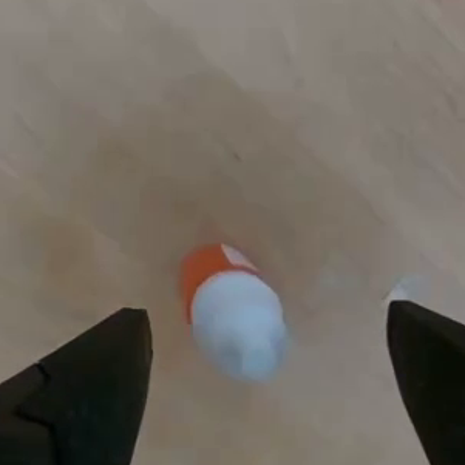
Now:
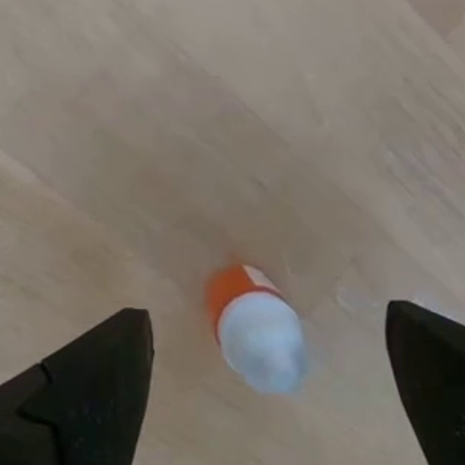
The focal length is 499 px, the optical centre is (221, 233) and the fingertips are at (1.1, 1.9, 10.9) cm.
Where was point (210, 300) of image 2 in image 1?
[182, 280]
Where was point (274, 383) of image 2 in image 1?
[251, 367]
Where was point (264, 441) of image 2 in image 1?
[240, 428]
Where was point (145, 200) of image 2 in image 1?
[112, 174]
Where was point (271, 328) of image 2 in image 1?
[249, 310]
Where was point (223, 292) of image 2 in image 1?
[196, 272]
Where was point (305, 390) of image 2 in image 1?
[284, 374]
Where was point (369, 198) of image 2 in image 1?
[357, 173]
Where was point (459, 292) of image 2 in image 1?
[450, 271]
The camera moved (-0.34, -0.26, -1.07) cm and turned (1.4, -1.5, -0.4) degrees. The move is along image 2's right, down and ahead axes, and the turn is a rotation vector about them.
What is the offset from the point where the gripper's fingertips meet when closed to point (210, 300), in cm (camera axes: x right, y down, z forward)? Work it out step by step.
In image 1: (182, 280)
Lens distortion: small, but the shift is too small to rely on once the turn is undone
Depth by eye ≈ 13.7 cm
Right of the camera = (x − centre x) × depth ÷ focal length = (210 − 221) × 13.7 ÷ 499 = -0.3 cm
Down from the camera = (y − centre y) × depth ÷ focal length = (300 − 233) × 13.7 ÷ 499 = 1.8 cm
Offset = (right, down, depth) − fingertips = (-0.3, 1.8, 13.7) − (1.1, 1.9, 10.9) = (-1.4, -0.1, 2.8) cm
Between the fingers? no
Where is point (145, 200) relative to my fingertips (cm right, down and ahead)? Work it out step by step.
In image 1: (112, 174)
Lens distortion: small
With the camera's turn undone = (112, 174) rotated by (-1.4, 1.5, 0.4) degrees = (126, 186)
Disparity in x = 126 − 145 = -19 px
Pixels from centre = 126 − 221 = -95 px
Depth = (focal length × move right − pixels from centre × move ahead) ÷ disparity = (499 × (-0.34) − (-95) × (-1.07)) ÷ (-19) = (-169.66 − 101.65) ÷ (-19) = -271.31 ÷ (-19) = 14.3 cm
Right of the camera = (x − centre x) × depth ÷ focal length = (145 − 221) × 14.3 ÷ 499 = -2.2 cm
Down from the camera = (y − centre y) × depth ÷ focal length = (200 − 233) × 14.3 ÷ 499 = -0.9 cm
Offset = (right, down, depth) − fingertips = (-2.2, -0.9, 14.3) − (1.1, 1.9, 10.9) = (-3.3, -2.8, 3.4) cm
Between the fingers? no
